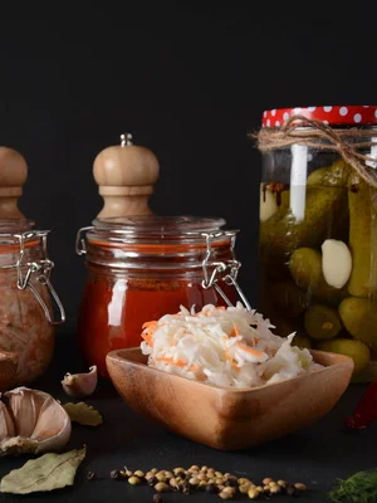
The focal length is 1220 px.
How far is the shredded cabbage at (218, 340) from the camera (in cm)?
56.9
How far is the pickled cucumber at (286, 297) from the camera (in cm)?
69.1
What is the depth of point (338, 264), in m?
0.671
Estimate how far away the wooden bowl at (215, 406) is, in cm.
55.3
